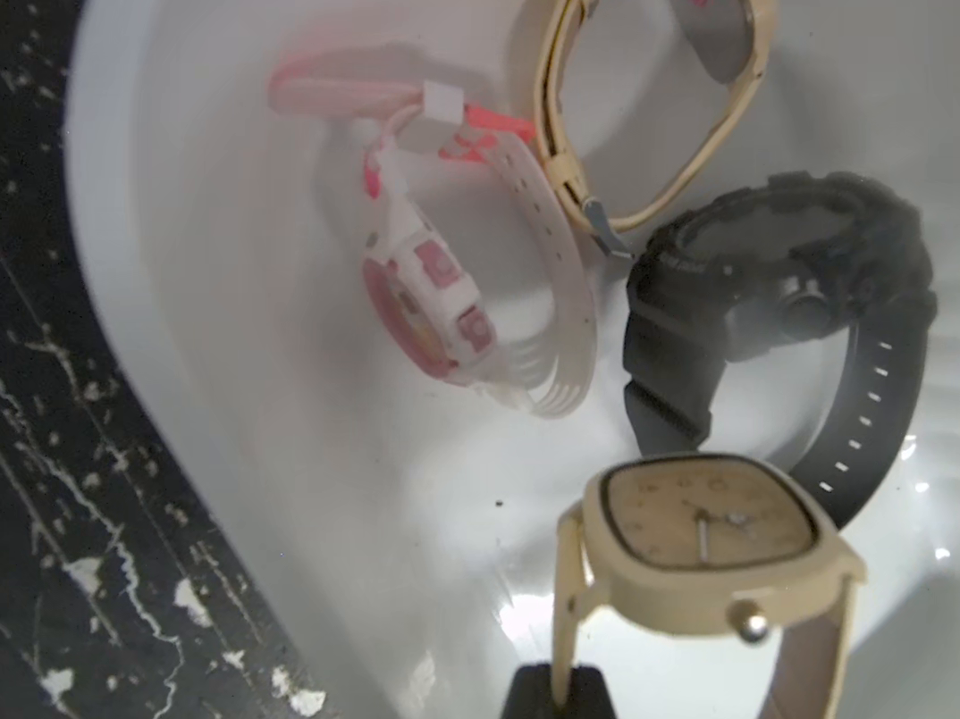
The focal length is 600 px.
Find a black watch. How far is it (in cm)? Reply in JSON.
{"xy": [798, 257], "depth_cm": 11.9}
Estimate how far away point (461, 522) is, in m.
0.141
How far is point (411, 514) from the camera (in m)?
0.137
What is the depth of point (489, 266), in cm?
13.5
